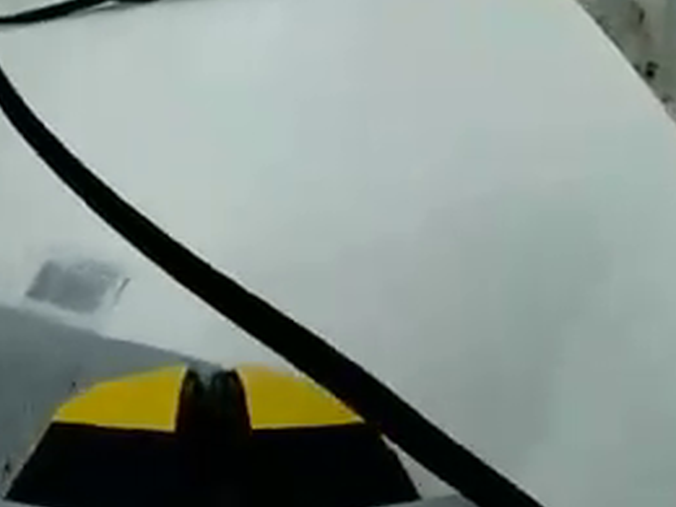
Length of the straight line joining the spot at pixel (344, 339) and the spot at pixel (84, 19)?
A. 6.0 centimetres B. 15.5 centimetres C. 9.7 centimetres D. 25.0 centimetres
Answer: D.
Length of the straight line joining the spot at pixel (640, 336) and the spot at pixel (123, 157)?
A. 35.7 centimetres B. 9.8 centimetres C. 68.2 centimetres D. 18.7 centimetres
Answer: D.
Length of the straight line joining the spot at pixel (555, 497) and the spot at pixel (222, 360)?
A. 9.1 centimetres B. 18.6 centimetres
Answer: A.
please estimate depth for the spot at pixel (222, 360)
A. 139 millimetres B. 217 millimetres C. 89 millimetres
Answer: A.
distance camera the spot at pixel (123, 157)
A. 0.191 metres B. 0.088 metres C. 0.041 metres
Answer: A.
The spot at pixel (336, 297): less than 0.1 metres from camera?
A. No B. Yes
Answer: A.
